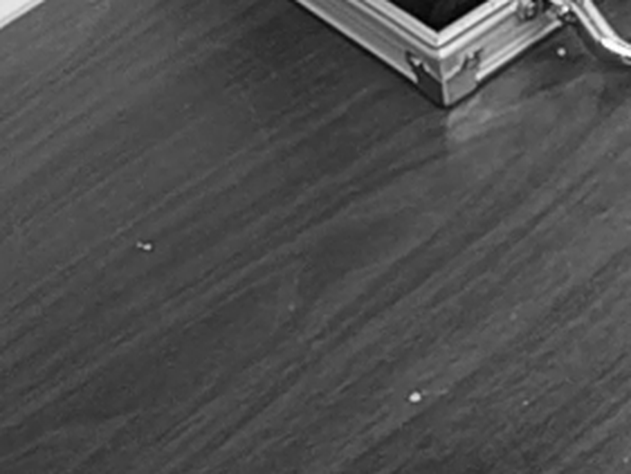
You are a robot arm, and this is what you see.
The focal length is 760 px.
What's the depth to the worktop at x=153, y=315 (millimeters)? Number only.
244
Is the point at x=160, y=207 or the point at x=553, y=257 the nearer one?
point at x=553, y=257
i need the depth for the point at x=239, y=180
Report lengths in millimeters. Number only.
268
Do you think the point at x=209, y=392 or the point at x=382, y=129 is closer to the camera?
point at x=209, y=392
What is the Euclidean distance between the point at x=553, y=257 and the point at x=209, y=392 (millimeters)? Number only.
112
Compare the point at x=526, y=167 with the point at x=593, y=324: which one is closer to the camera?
point at x=593, y=324
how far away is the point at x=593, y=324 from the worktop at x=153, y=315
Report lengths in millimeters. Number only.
138
